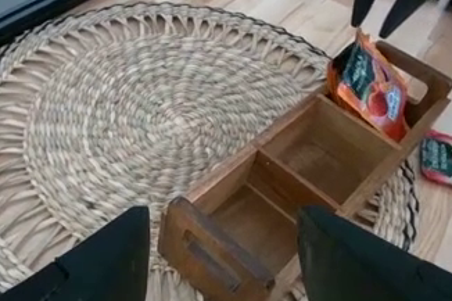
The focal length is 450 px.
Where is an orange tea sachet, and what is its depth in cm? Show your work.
Position in the image: (366, 83)
Edges: (338, 57), (403, 112)
Span in the image = sqrt((403 - 338)^2 + (112 - 57)^2) = 85 px
Physical span ≈ 6.8 cm
Depth = focal length * physical span / span in the image = 450 * 6.8 / 85 = 36.0 cm
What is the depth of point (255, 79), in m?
0.42
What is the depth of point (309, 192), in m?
0.28
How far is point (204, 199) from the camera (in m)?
0.28
